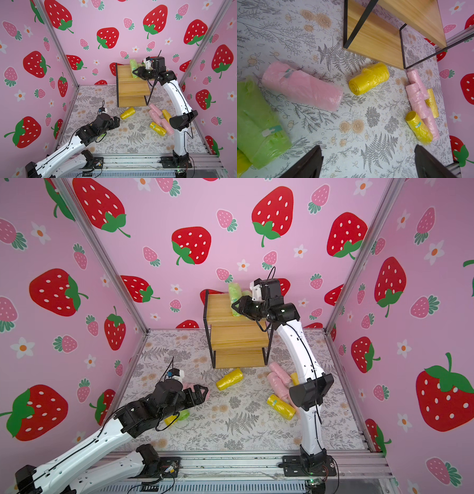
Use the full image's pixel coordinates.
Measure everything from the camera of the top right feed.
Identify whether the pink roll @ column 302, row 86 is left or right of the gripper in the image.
Left.
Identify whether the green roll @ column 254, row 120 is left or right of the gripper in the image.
Left.
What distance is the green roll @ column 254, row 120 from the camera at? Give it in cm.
15.8 cm.
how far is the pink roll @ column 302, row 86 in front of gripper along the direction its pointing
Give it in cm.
11.9 cm.
